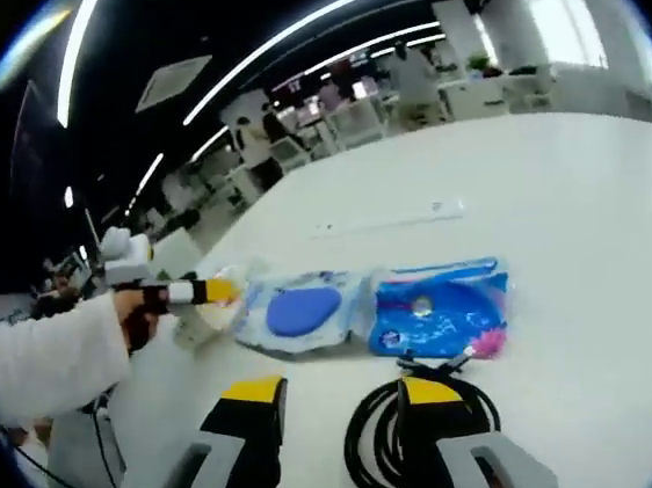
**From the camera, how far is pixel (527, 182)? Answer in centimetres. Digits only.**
28.9

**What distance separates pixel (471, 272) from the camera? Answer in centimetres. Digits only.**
20.3

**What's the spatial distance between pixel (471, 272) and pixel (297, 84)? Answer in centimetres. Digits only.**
369.1

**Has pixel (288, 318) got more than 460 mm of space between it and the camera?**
No

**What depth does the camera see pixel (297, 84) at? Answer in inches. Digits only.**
117.8

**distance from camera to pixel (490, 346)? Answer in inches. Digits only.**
6.0

